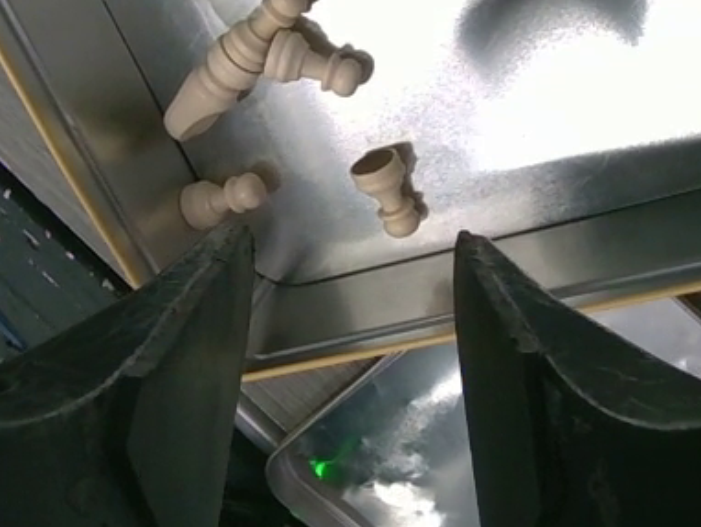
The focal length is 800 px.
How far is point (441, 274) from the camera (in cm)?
25.7
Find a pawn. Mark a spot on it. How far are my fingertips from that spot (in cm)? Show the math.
Where the fingertips would meet: at (347, 247), depth ≈ 14.9 cm
Pawn: at (211, 201), depth ≈ 26.6 cm
Ahead = object depth − fingertip depth = 26.6 − 14.9 = 11.7 cm
Right of the fingertips ≈ -4.8 cm
Down from the fingertips ≈ -0.2 cm
Distance = √(ahead² + right² + down²) = √(11.7² + (-4.8)² + (-0.2)²) = 12.6 cm
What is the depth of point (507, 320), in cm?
9.8
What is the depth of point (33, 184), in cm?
30.8
